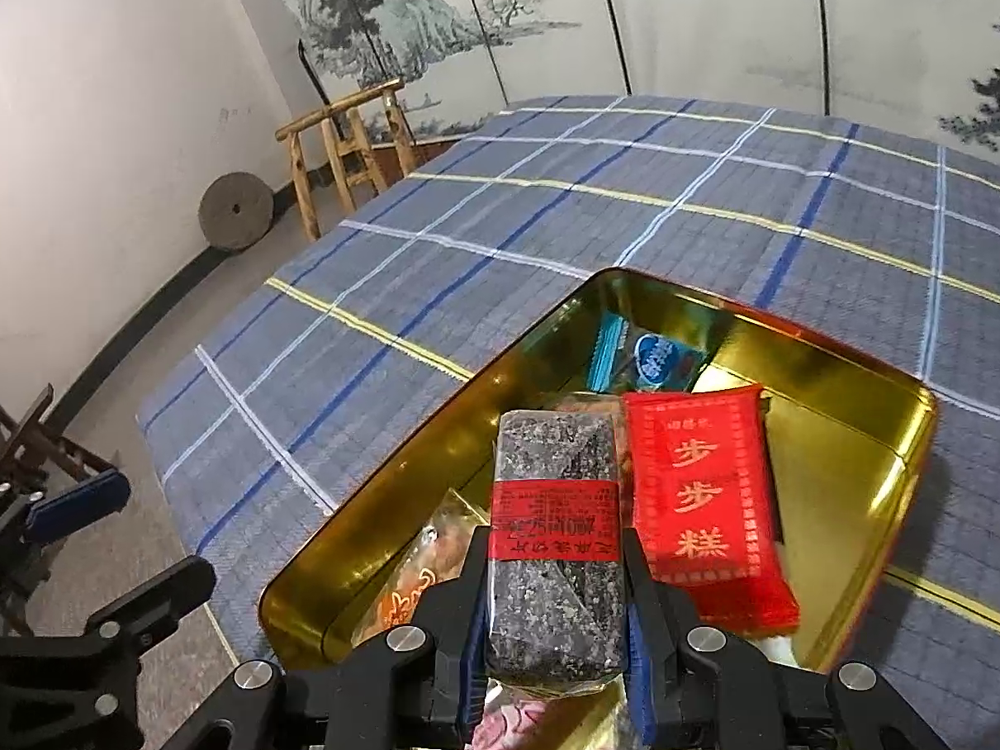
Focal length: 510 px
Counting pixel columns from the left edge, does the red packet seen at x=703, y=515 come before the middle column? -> no
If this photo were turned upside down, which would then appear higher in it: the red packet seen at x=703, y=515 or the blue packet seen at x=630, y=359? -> the red packet
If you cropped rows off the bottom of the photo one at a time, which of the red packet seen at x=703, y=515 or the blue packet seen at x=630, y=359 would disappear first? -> the red packet
